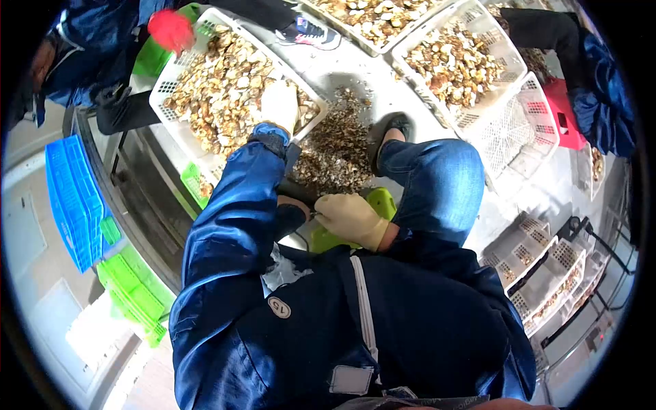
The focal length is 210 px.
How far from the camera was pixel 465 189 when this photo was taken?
0.864 feet

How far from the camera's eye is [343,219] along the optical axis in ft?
1.156

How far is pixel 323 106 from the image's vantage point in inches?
16.20

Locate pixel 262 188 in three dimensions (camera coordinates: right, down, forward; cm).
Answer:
(-9.4, -1.4, 32.1)

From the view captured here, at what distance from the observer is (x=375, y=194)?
2.516 feet

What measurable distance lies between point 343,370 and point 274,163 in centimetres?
31.2

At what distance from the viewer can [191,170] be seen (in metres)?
0.832

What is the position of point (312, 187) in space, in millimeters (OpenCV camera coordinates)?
(-37, -42, 826)

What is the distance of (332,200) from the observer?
1.221ft

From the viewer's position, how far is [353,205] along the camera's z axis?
0.360 metres

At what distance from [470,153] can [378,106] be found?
1.637 feet

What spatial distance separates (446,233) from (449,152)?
0.137 metres

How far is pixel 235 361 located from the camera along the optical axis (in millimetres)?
132

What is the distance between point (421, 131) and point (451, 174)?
0.482 metres

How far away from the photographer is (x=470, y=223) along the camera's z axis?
29.4 cm

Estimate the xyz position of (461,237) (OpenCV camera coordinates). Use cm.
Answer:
(25.0, 7.0, 31.2)
